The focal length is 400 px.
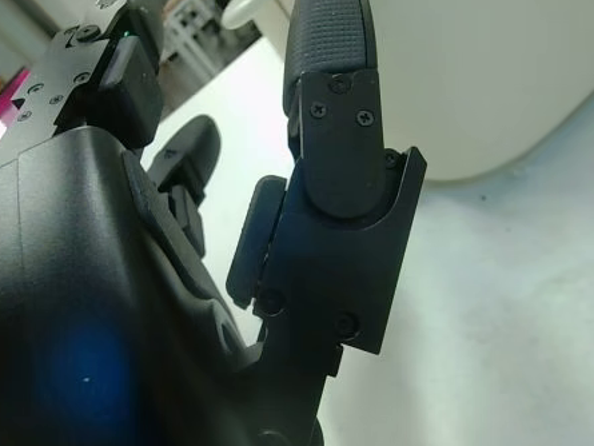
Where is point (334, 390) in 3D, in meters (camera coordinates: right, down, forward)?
(0.014, 0.065, 0.156)

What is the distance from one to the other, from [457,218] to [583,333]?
0.063 m

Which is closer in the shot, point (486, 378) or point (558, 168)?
point (486, 378)

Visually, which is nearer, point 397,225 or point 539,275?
point 397,225

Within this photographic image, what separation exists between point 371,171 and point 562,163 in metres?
0.123

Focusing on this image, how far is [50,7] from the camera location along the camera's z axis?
3.186 metres

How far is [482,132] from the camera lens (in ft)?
0.528

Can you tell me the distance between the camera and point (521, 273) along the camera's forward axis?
0.474 feet

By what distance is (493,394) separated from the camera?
12.6cm

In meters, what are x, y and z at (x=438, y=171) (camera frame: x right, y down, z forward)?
(0.058, -0.021, 0.175)

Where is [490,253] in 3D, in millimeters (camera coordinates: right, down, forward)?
(71, 11, 156)

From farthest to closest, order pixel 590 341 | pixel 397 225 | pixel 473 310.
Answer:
pixel 473 310 → pixel 590 341 → pixel 397 225

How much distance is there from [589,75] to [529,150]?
0.033m

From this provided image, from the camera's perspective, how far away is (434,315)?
15.2 centimetres

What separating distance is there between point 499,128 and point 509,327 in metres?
0.074

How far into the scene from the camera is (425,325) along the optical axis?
0.152 meters

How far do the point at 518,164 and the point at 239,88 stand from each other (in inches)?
15.68

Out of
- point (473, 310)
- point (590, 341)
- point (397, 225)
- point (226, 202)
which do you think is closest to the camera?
point (397, 225)

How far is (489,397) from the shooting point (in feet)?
0.413

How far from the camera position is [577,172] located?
0.157 metres

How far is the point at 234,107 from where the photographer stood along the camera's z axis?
0.472 metres

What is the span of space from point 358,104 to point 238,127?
14.13 inches

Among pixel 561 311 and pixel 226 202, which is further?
pixel 226 202
